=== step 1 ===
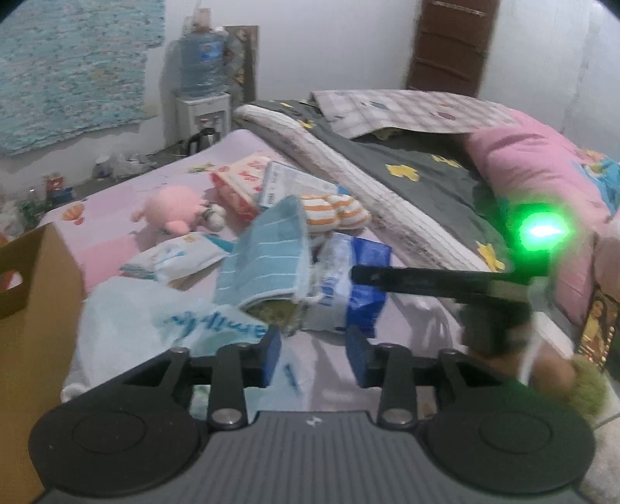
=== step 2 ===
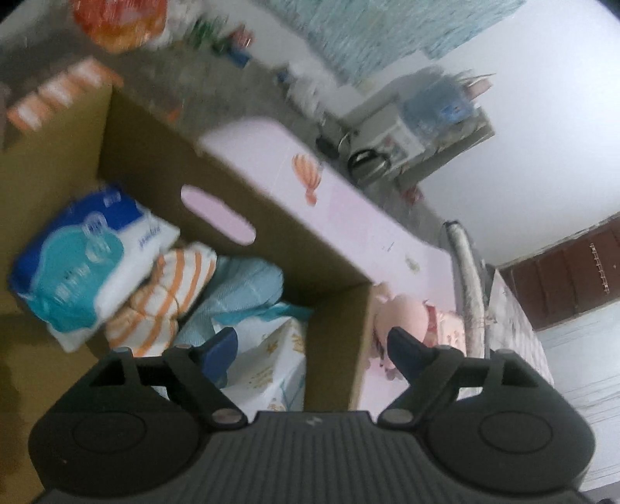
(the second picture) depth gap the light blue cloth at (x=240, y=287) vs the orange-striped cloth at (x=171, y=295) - 32 mm
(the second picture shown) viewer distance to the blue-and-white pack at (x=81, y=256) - 152 mm
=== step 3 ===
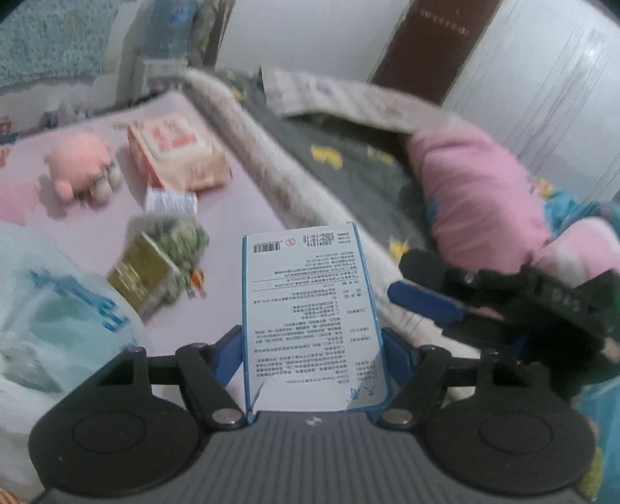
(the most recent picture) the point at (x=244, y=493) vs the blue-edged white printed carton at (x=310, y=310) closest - the point at (x=244, y=493)
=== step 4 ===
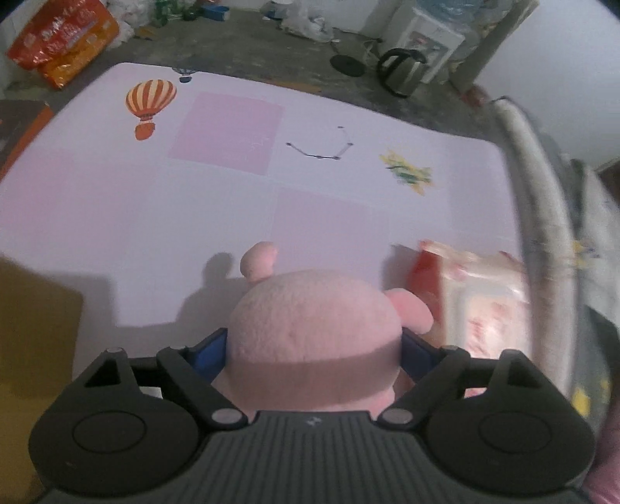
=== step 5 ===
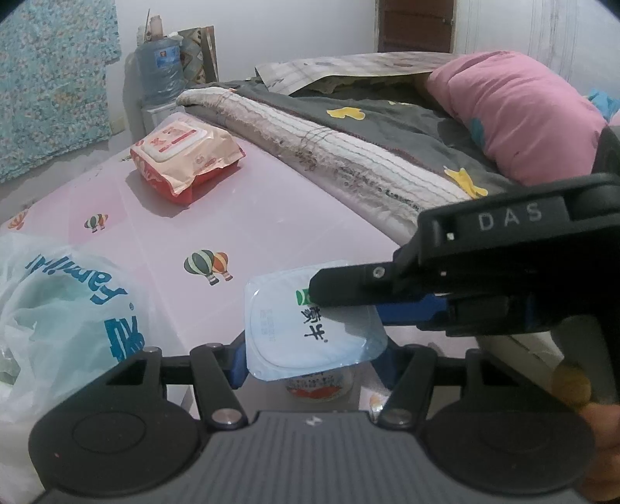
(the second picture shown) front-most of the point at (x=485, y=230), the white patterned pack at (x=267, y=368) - the white patterned pack at (x=267, y=368)
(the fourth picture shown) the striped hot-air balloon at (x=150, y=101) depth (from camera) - 234 mm
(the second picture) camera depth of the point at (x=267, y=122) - 434 mm
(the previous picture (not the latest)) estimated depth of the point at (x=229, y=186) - 229 mm
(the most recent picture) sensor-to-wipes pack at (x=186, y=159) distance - 307 mm
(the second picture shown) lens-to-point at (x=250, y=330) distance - 206 mm
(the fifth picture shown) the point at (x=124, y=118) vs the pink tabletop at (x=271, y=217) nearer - the pink tabletop at (x=271, y=217)
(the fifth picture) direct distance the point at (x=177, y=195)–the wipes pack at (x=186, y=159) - 50 mm
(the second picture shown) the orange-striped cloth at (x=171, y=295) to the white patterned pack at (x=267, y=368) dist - 88 mm
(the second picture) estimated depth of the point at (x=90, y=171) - 201 mm
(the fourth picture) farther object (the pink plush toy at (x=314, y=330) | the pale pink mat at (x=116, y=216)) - the pale pink mat
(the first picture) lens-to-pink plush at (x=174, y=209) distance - 365 mm
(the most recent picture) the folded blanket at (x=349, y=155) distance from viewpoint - 307 mm
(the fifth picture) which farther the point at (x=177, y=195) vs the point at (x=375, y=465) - the point at (x=177, y=195)
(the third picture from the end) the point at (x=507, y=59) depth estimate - 1496 mm
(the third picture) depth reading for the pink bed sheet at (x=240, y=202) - 389 mm
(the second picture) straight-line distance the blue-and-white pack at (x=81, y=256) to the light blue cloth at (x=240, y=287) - 127 mm
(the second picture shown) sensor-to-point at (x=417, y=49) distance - 1168 mm
